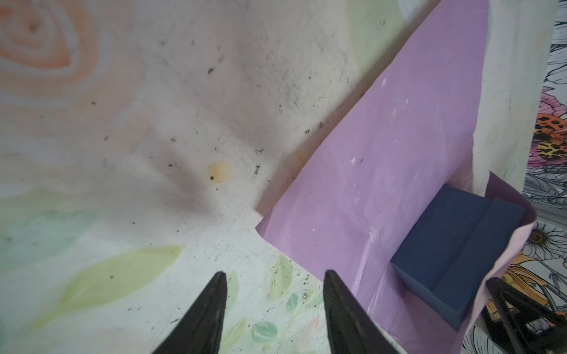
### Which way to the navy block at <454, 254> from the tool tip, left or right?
right

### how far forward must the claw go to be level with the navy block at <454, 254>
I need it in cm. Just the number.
10.1

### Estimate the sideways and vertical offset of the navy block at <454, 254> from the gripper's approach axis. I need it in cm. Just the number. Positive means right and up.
(20.7, -9.7)

